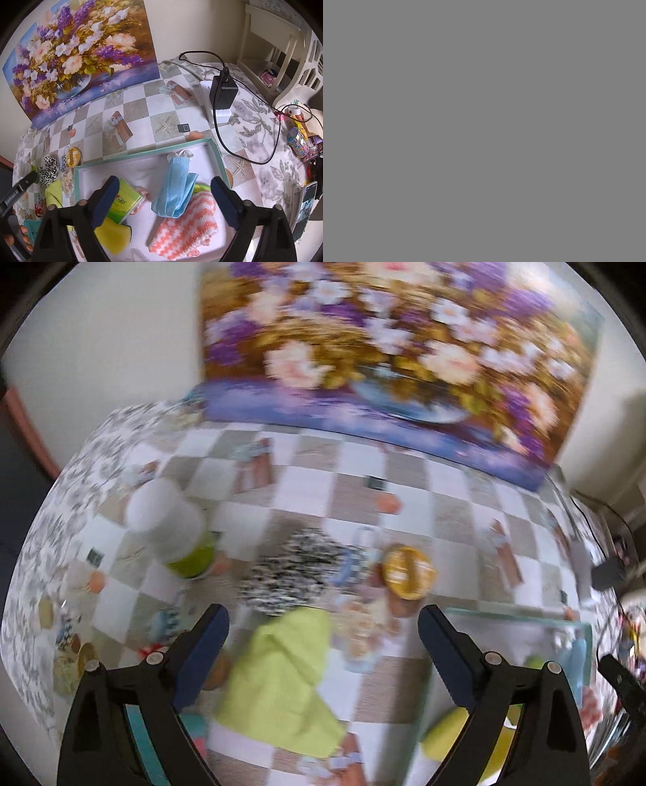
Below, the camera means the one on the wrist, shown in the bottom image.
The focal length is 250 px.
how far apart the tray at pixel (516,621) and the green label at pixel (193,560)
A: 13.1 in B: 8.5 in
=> A
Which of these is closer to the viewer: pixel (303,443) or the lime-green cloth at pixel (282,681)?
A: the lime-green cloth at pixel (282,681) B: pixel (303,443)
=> A
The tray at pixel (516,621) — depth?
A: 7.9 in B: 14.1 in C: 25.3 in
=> A
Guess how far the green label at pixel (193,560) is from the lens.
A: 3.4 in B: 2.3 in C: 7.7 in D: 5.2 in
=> C
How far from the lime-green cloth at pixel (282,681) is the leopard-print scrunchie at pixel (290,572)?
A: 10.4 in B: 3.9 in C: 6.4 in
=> B
